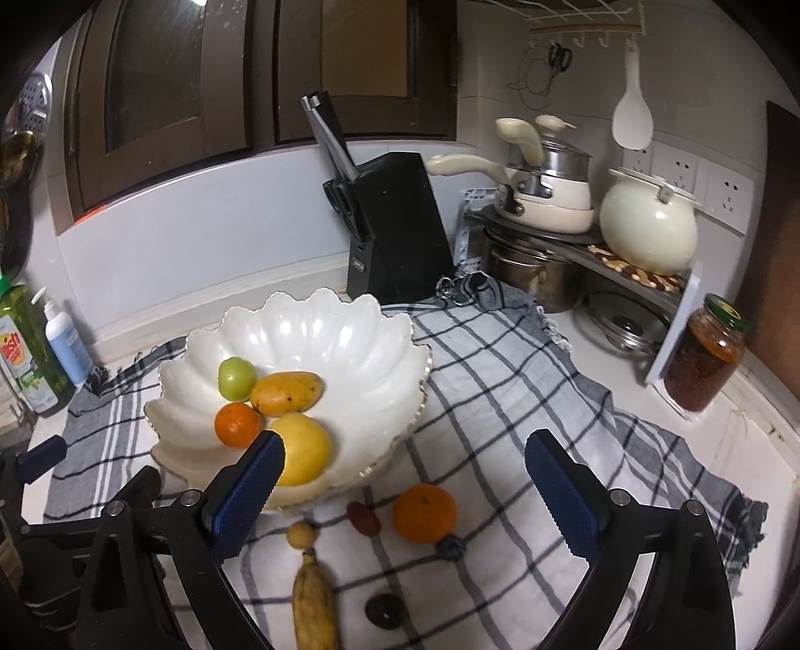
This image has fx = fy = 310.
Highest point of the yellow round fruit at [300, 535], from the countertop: 1.7 centimetres
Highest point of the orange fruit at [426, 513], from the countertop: 3.6 centimetres
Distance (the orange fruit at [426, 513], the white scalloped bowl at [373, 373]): 17.6 centimetres
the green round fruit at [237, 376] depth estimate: 28.4 centimetres
